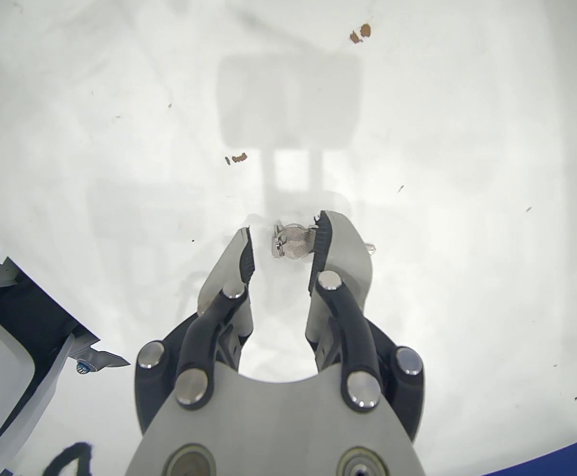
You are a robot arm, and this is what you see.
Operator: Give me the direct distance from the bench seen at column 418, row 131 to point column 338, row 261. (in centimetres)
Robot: approx. 8.0 cm
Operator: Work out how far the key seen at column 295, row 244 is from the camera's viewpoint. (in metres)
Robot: approx. 0.141 m
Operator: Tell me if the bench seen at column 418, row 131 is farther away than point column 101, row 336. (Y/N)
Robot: N
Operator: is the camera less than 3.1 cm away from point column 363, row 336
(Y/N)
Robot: N
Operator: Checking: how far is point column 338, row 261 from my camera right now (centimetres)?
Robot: approx. 9.6 cm
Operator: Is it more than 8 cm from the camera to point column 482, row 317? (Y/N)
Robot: Y
